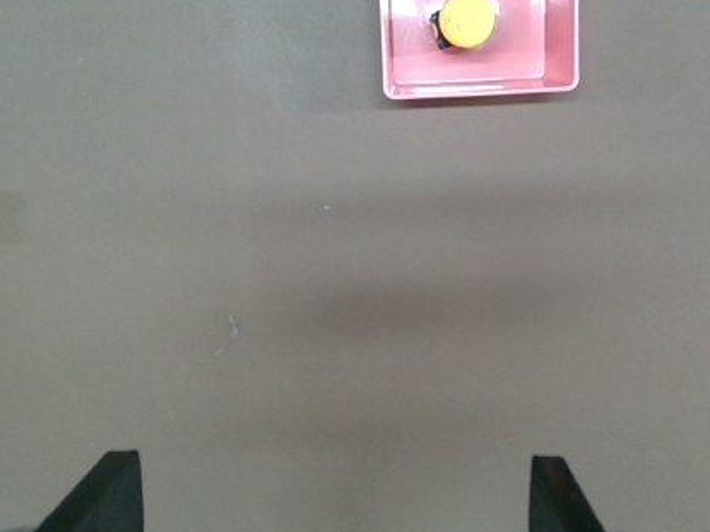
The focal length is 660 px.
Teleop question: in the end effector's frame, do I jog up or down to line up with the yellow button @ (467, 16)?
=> up
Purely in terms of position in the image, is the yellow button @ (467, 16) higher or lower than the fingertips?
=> higher
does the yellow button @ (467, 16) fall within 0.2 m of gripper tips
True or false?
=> false
